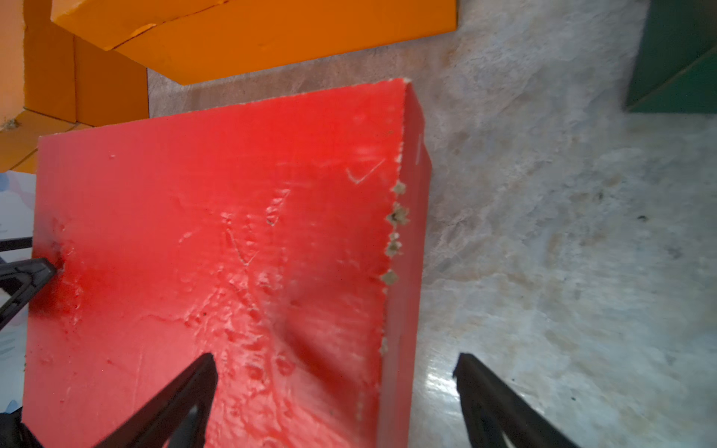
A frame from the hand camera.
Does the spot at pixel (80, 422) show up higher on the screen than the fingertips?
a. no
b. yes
a. no
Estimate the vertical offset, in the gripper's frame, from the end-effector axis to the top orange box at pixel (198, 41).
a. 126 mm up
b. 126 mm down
a. 126 mm up
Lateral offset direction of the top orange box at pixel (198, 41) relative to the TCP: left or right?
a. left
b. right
a. left
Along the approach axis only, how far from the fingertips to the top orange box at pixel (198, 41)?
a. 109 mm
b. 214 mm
b. 214 mm
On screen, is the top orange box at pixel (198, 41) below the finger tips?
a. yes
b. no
b. no
